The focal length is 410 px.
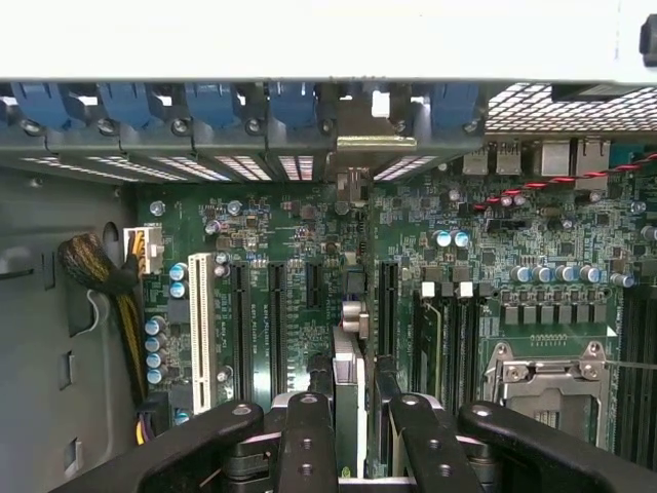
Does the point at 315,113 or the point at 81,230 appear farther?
the point at 81,230

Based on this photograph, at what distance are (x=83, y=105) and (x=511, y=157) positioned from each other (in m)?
0.19

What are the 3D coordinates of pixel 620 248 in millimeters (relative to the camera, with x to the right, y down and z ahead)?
(168, -2, 230)

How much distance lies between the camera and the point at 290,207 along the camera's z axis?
0.727ft

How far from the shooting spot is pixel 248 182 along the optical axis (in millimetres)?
217

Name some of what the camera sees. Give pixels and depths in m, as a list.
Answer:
- CPU socket (544,386): 0.230 m
- gpu (349,386): 0.128 m

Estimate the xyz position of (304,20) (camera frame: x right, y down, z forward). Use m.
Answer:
(-0.004, -0.041, 0.071)

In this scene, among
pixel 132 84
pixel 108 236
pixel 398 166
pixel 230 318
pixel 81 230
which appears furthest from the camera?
pixel 230 318

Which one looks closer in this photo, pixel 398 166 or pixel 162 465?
pixel 162 465

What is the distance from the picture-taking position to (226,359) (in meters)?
0.23

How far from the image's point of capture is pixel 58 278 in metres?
0.16

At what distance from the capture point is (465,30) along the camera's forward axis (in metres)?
0.07

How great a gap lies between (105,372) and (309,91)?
0.17 meters

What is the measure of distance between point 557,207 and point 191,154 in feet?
0.66

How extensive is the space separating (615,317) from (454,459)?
21.1 cm

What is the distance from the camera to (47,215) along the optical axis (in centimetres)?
15.4

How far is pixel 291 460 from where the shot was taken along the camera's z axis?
0.257 feet

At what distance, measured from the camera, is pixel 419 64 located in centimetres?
7.2
